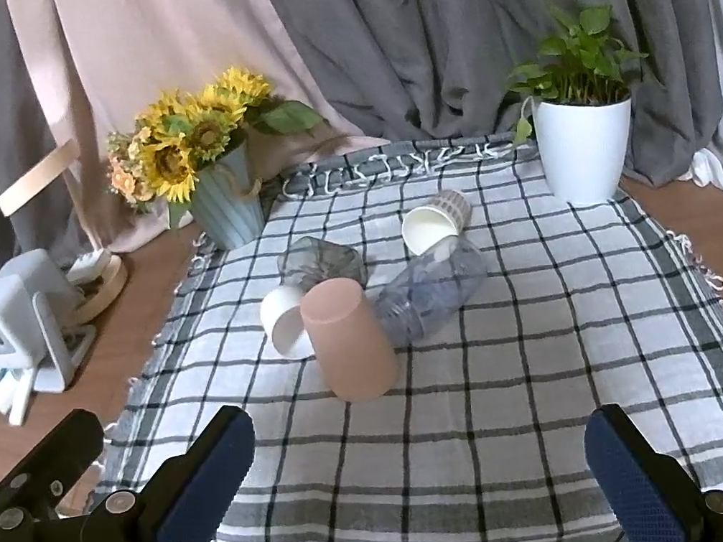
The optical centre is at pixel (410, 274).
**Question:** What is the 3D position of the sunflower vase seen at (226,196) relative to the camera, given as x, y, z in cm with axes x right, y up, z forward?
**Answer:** (-29.1, 13.7, 61.7)

